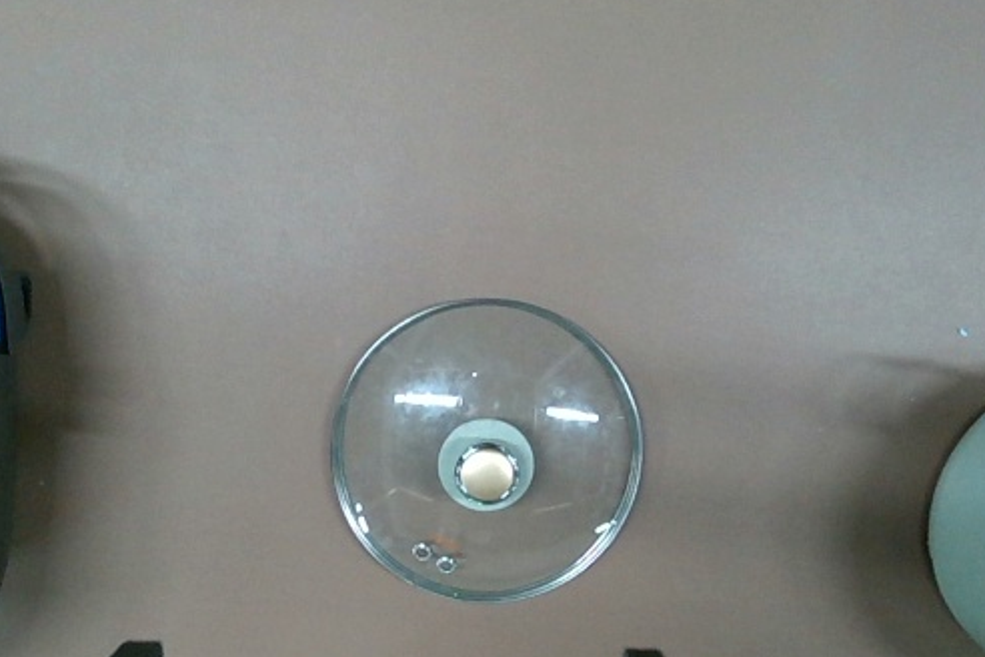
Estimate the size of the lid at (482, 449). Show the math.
Actual size ≈ 24.1 cm
Endpoints: (333, 449), (641, 449)
Size in pixels = 641 − 333 = 308 px
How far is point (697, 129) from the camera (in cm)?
57.1
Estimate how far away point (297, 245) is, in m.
0.590
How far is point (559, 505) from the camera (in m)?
0.612
